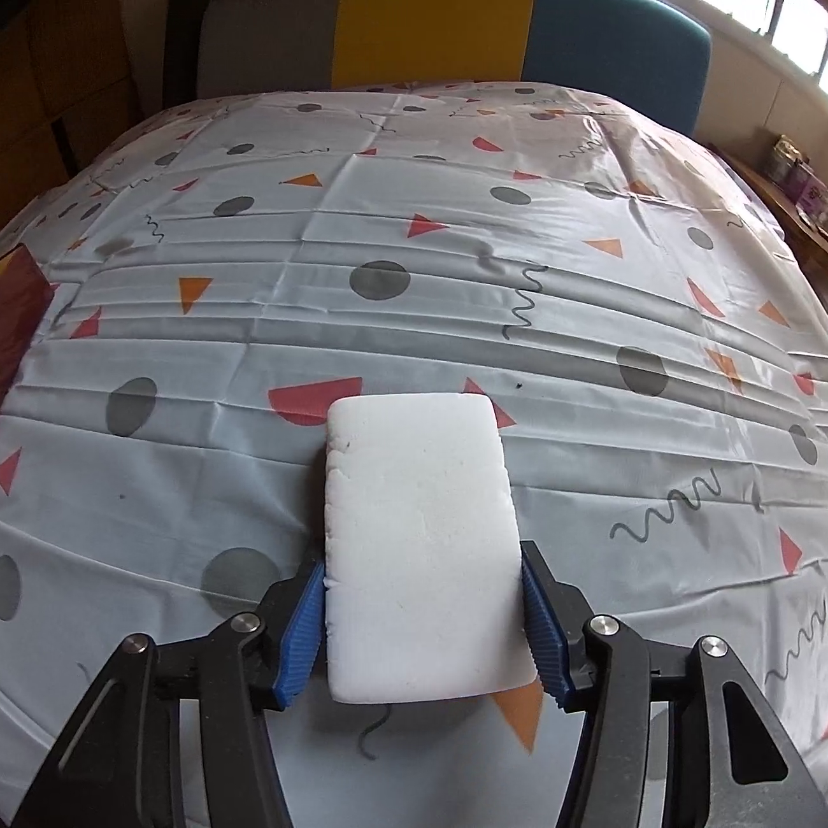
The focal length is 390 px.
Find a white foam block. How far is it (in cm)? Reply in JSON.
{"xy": [424, 556], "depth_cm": 10.4}
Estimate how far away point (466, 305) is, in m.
0.18
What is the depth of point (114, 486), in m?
0.12
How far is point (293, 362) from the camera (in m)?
0.16
